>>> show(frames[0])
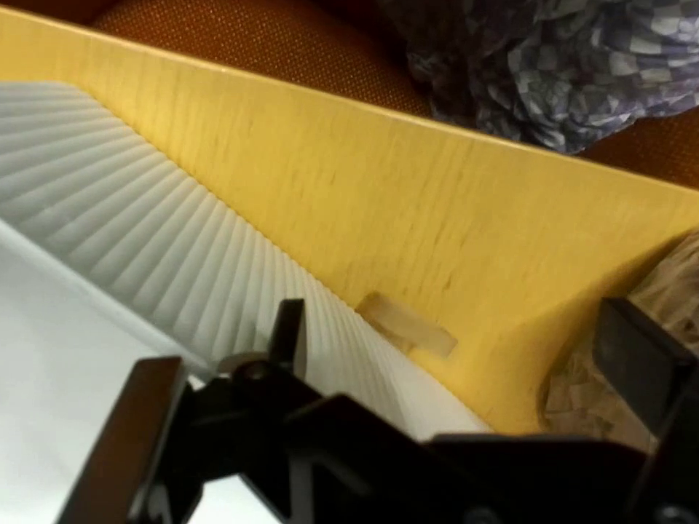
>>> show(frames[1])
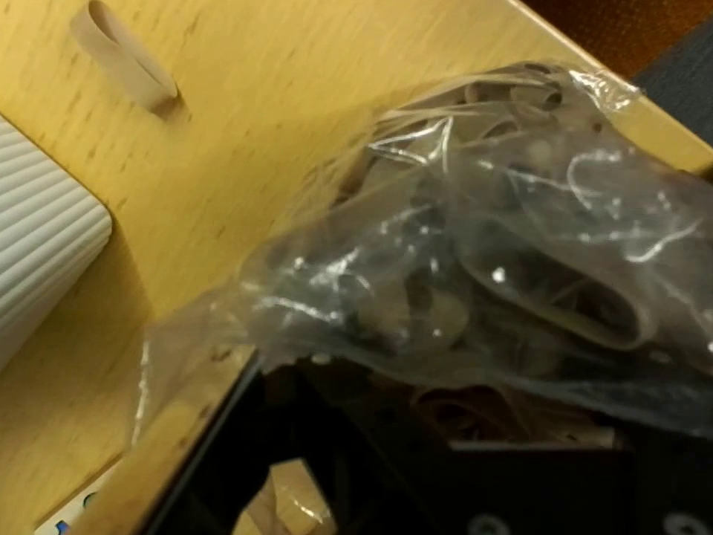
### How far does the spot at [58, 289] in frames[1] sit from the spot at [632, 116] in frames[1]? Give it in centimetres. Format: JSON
{"estimate_cm": 27.2}

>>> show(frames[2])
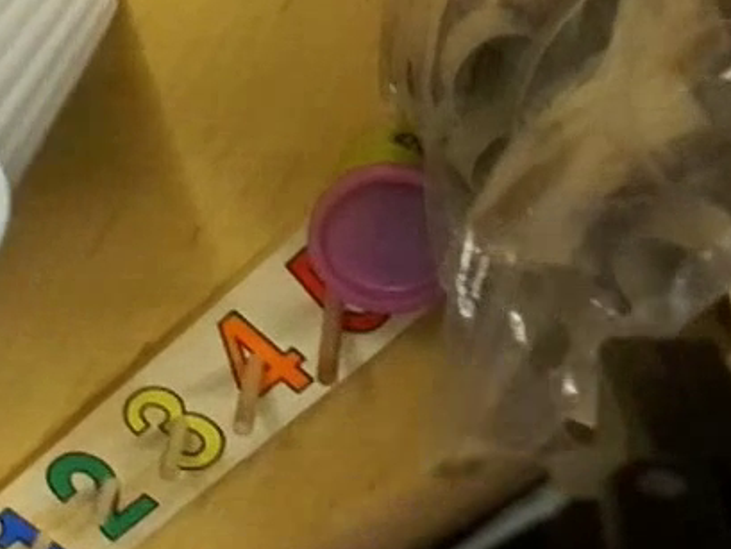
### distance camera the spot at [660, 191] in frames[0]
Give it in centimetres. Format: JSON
{"estimate_cm": 30.2}

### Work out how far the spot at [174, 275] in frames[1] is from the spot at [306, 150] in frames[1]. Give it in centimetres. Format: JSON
{"estimate_cm": 10.1}

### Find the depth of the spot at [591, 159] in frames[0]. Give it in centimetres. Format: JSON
{"estimate_cm": 40.3}

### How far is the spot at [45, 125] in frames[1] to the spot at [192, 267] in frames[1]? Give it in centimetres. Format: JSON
{"estimate_cm": 9.7}

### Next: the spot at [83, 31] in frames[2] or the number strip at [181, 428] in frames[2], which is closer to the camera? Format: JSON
{"estimate": "spot at [83, 31] in frames[2]"}

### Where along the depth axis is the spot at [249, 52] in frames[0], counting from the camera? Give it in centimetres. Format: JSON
{"estimate_cm": 58.1}

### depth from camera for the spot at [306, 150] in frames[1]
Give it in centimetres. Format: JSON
{"estimate_cm": 26.5}

